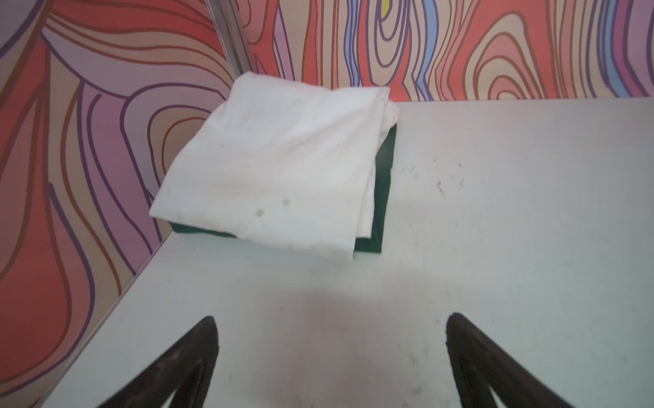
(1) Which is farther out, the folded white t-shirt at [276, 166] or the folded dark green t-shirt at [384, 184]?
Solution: the folded dark green t-shirt
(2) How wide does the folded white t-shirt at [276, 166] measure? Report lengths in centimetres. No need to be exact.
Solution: 23 centimeters
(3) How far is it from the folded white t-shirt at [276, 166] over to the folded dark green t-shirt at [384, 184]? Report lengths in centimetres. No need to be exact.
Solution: 13 centimeters
